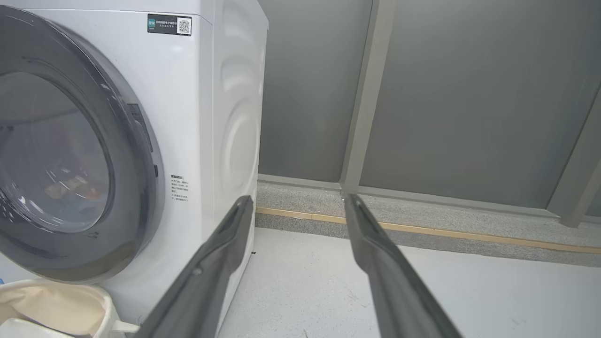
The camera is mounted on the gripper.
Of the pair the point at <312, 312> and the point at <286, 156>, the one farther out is the point at <286, 156>.
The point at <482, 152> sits 4.3 feet from the camera.
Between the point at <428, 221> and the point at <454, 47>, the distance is 3.0 feet.
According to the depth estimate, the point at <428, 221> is 3.9 feet from the camera.
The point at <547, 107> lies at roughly 4.0 feet from the camera.
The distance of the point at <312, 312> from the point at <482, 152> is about 4.3 feet.
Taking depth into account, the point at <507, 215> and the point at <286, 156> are 4.5 feet apart.
